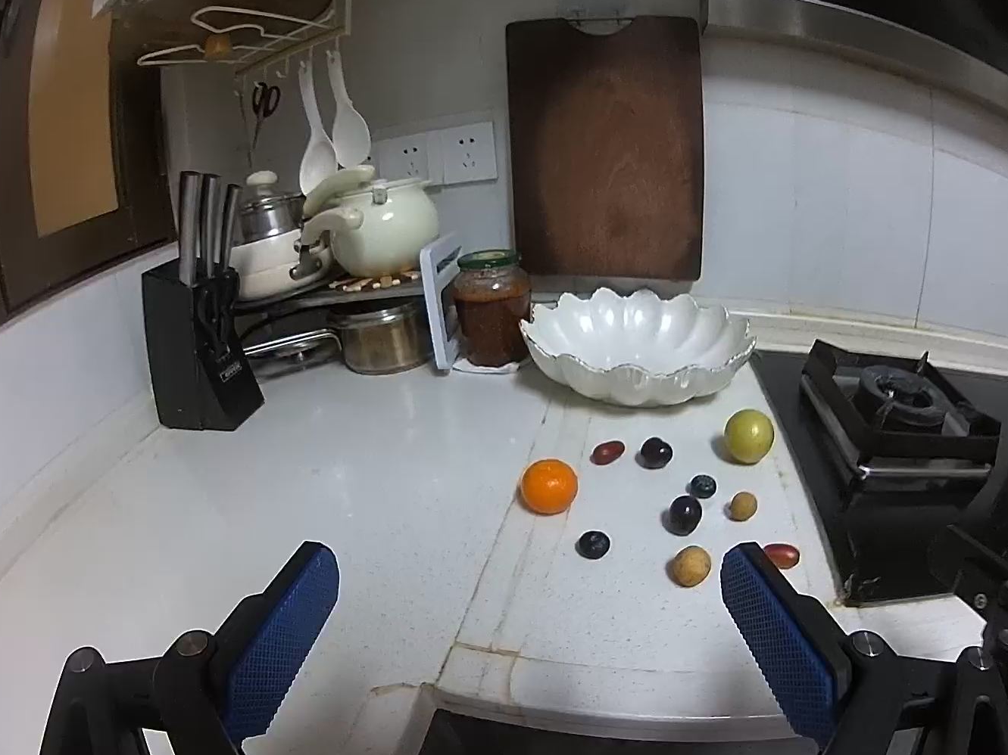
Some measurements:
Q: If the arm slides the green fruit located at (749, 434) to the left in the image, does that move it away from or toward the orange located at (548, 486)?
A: Toward
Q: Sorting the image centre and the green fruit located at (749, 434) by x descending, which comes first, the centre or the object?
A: The object
